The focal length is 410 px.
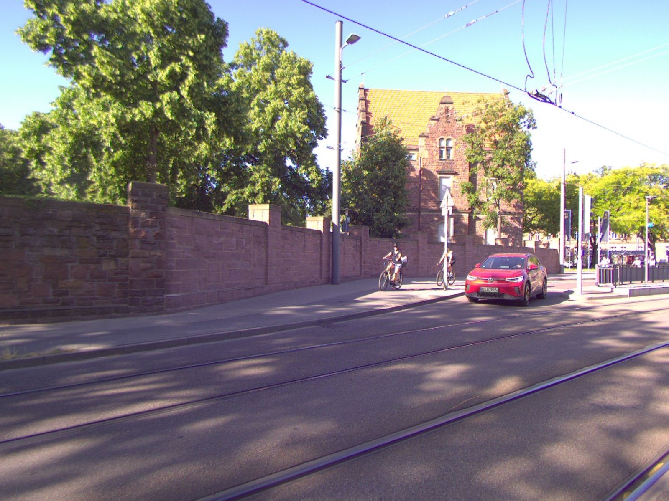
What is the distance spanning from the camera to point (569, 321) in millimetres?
9479

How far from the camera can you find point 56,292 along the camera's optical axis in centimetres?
817

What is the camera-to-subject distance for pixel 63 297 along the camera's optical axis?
8.22 metres

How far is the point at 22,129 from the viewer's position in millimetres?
16643

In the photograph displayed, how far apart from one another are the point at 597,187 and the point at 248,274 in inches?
2103

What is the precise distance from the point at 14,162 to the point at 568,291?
71556 millimetres

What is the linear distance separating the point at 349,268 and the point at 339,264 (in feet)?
4.44

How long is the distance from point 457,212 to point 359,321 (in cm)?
3690

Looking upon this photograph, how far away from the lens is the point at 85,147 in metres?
15.0

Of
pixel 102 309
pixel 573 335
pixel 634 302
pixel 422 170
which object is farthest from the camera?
pixel 422 170

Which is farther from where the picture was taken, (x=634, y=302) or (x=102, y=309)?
(x=634, y=302)

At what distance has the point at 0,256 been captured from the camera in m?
7.69

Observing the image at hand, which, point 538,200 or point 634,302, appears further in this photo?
point 538,200

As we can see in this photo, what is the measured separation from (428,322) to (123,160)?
1643 cm

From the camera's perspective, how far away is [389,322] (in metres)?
9.02

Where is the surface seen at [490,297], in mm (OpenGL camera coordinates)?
(5429, -1561, -14263)

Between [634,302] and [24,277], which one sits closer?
[24,277]

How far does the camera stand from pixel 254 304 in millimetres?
10301

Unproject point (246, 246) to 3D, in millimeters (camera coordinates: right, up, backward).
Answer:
(-2575, 101, -12075)

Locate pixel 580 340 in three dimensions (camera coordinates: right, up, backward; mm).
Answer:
(4410, -1552, -7295)

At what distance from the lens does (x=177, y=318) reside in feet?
27.1

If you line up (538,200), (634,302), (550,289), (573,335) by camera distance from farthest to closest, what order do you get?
(538,200), (550,289), (634,302), (573,335)

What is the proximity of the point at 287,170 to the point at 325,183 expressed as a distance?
11.8ft
